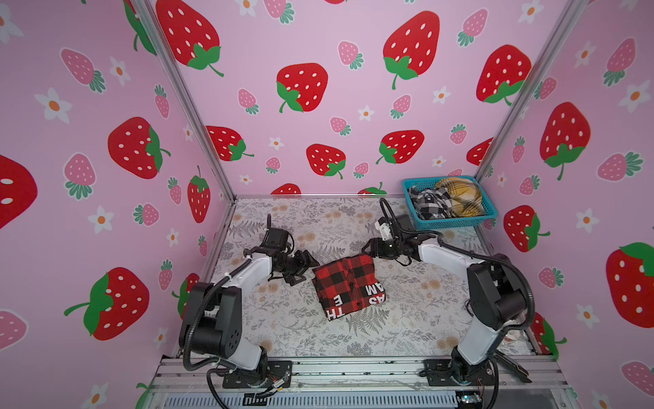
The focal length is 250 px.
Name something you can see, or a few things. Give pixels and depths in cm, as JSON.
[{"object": "teal plastic basket", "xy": [461, 200], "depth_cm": 110.0}, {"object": "yellow plaid shirt", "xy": [466, 196], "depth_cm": 108.6}, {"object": "white black plaid shirt", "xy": [437, 198], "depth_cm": 110.1}, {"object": "black flat bracket", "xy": [522, 373], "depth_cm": 73.9}]
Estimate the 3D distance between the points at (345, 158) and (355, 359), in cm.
78.3
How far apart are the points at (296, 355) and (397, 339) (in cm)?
33.0
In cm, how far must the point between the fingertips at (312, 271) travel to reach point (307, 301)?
11.3
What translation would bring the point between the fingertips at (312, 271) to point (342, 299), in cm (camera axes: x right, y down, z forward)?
10.6, 8.7, -4.8
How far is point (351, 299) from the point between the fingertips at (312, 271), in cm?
16.9
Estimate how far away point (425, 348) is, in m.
0.801
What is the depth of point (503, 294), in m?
0.507
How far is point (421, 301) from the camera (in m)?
0.901
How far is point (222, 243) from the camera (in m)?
1.080
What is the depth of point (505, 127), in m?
0.966
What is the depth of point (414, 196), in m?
1.108
